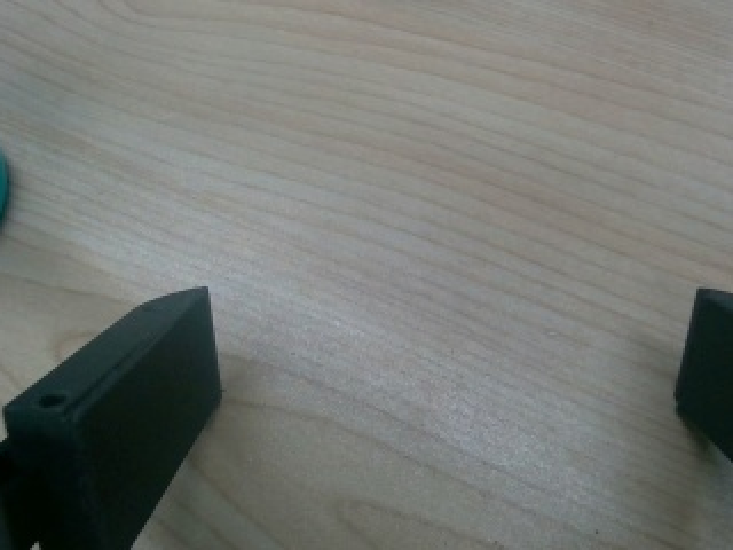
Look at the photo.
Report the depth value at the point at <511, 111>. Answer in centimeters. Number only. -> 12.8
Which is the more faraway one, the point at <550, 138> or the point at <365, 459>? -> point at <550, 138>
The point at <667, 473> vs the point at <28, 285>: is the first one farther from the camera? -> no
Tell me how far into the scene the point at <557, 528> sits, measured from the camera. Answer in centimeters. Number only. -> 8.4
